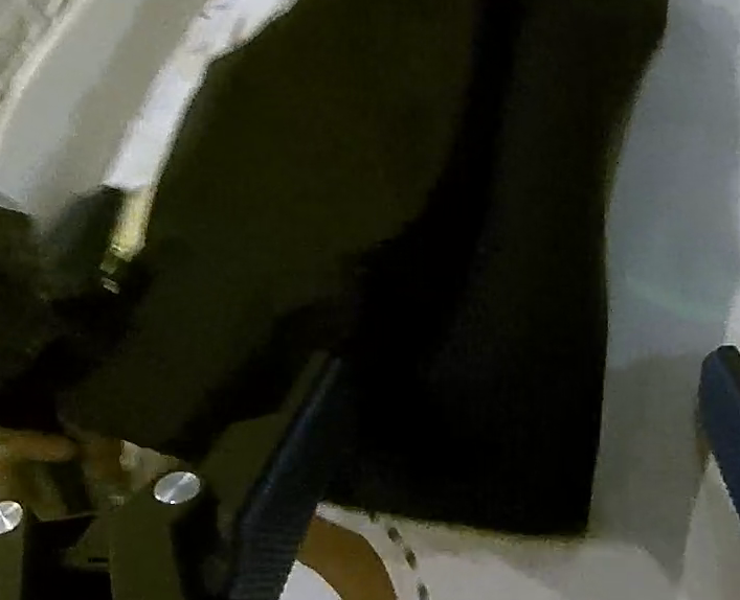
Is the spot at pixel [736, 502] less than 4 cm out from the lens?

nope

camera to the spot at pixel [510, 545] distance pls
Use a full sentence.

The range from the camera to the spot at pixel [510, 545] is 14.9 cm.

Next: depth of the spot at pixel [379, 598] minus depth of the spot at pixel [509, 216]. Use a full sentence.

Along the viewing axis, the spot at pixel [379, 598] lies beyond the spot at pixel [509, 216] by 4.3 cm.

